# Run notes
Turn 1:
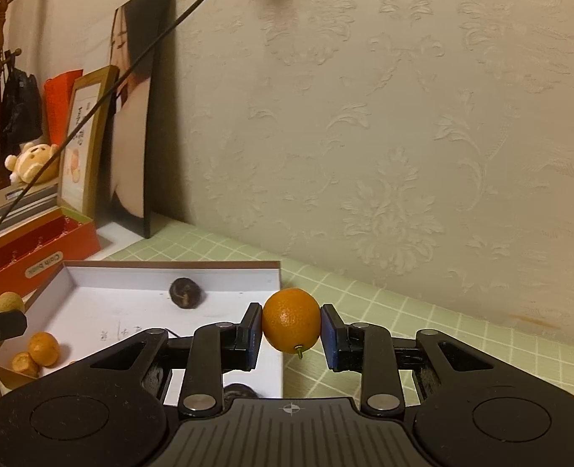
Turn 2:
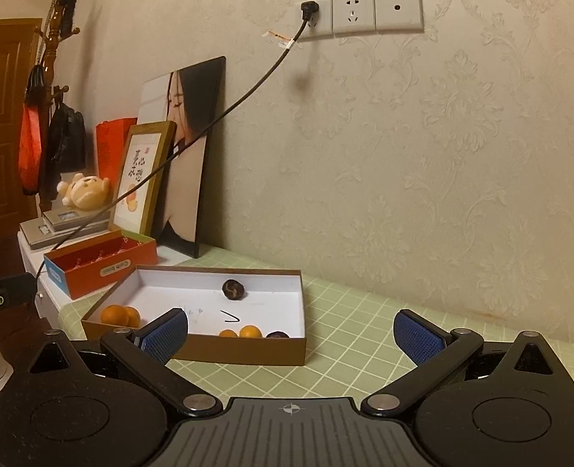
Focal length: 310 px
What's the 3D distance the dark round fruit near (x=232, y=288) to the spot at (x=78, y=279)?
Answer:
About 31.5cm
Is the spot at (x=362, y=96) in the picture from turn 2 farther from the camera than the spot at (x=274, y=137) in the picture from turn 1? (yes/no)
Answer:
Yes
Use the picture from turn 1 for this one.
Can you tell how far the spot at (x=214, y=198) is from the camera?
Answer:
About 55.3cm
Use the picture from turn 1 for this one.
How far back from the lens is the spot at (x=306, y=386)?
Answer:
About 27.3cm
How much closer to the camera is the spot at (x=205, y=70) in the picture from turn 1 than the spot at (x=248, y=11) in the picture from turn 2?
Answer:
14.9cm
